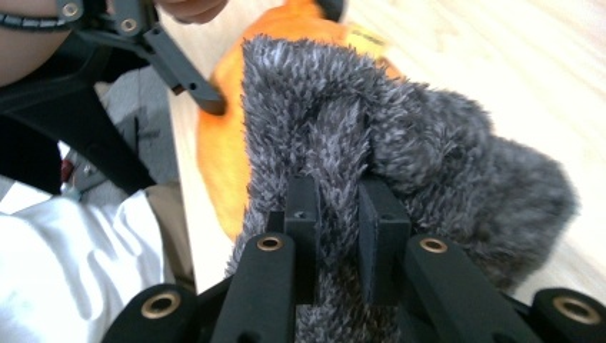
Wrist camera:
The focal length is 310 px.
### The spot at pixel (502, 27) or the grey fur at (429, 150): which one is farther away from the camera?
spot at pixel (502, 27)

